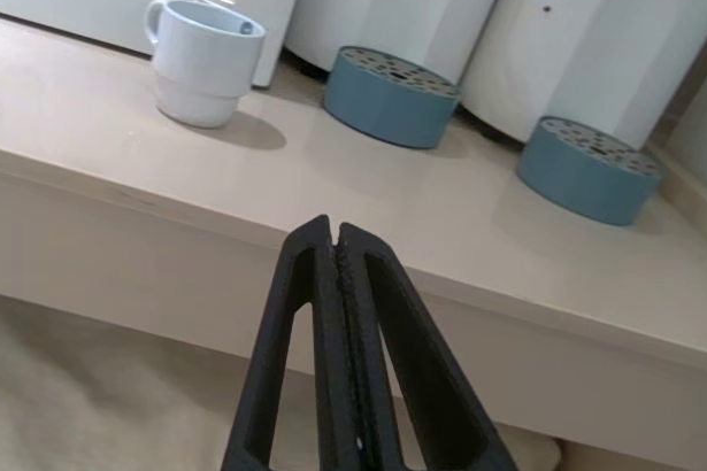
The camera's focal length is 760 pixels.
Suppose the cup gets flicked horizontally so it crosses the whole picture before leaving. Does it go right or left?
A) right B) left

A

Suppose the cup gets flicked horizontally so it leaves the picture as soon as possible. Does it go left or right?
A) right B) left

B

